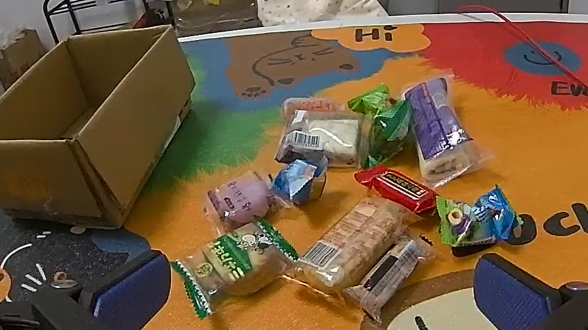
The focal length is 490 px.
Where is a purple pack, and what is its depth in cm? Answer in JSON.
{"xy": [239, 199], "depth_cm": 37.4}
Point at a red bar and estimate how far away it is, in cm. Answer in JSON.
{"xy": [397, 190], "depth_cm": 36.5}
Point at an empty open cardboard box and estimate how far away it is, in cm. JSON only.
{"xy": [84, 135], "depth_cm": 34.2}
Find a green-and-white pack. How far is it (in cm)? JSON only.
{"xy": [236, 257], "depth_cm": 32.5}
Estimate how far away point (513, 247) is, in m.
0.325
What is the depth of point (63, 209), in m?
0.381
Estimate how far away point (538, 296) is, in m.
0.094
